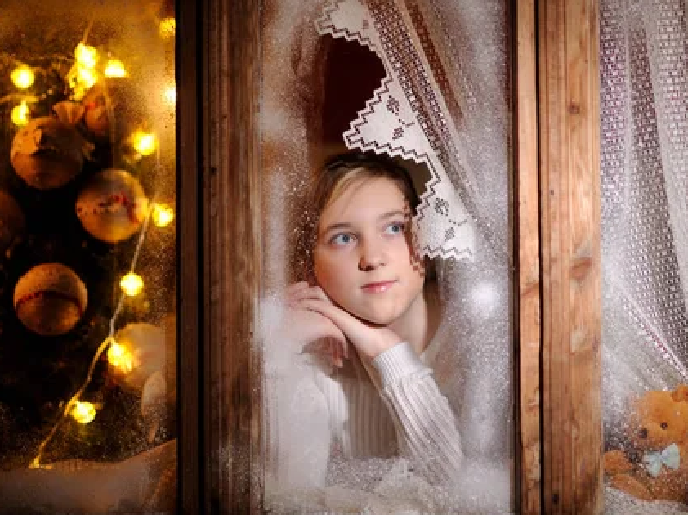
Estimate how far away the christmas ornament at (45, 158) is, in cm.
261.5
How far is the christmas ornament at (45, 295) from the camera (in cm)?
260.0
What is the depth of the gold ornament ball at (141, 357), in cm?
258.4
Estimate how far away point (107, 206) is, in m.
2.600
